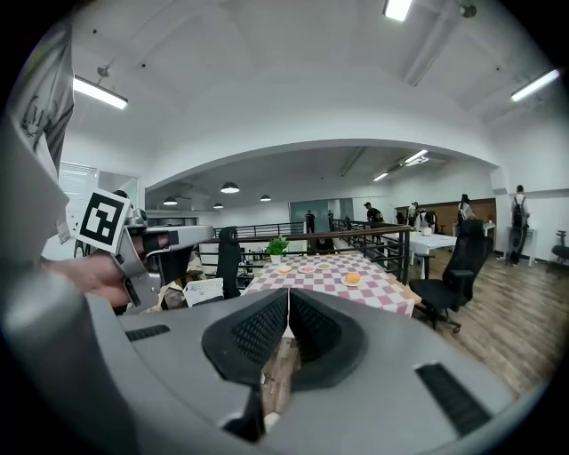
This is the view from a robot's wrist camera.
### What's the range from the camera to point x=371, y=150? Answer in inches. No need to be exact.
The range from the camera to point x=371, y=150 is 143in.

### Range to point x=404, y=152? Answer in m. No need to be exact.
The distance between the lens and point x=404, y=152 is 3.35m.

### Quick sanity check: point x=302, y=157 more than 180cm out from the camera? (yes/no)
yes

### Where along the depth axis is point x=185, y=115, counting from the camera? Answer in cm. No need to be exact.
The distance between the lens and point x=185, y=115 is 176cm.

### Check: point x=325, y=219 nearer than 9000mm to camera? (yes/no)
yes

